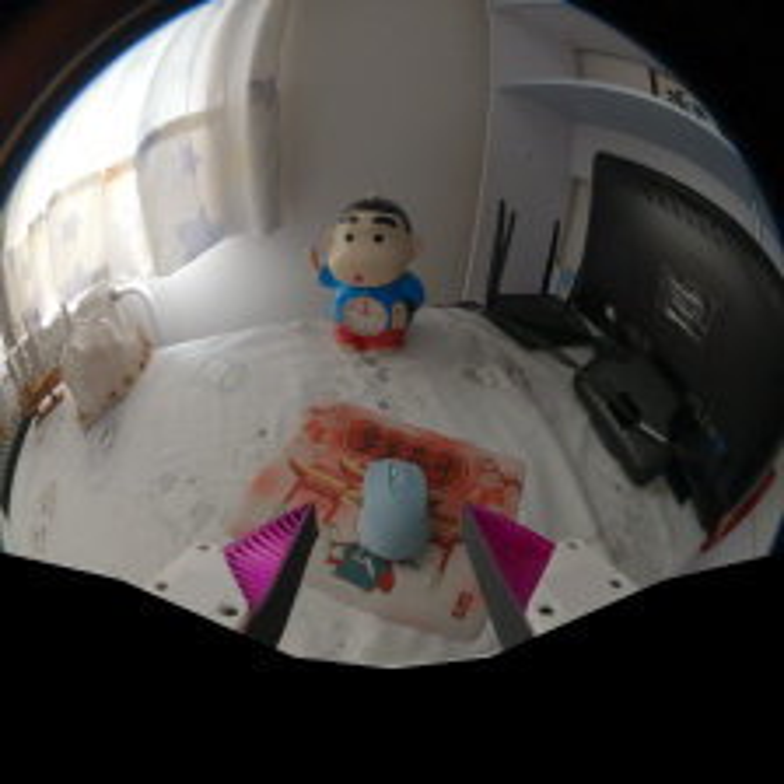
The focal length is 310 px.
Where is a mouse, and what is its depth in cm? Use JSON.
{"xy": [393, 523], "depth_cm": 23.1}
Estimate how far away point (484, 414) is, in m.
0.375
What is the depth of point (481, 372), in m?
0.435
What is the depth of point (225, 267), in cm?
58.8
